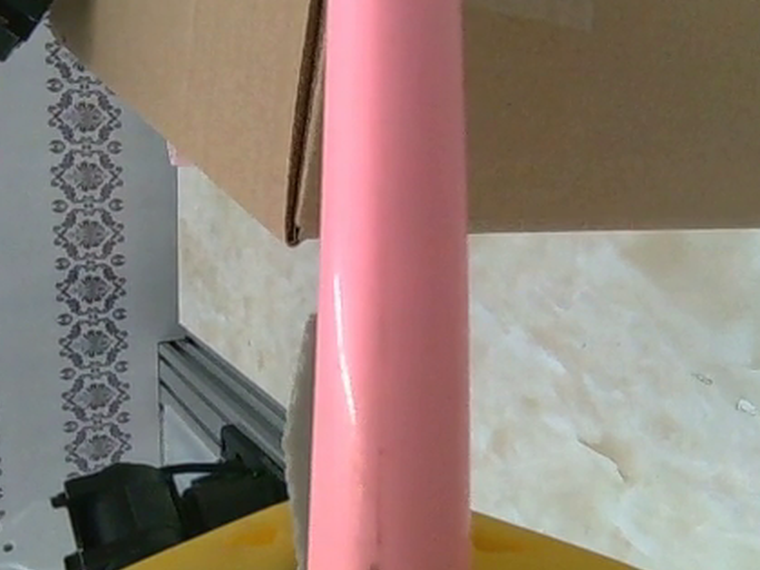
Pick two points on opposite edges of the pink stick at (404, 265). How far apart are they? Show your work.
Real size ≈ 1.2 cm
Opposite edges: (322, 263), (465, 267)
Size in the image = √((465 - 322)² + (267 - 263)²) = 143 px
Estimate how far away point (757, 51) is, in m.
0.157
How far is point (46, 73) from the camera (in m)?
0.698
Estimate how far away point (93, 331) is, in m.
0.764
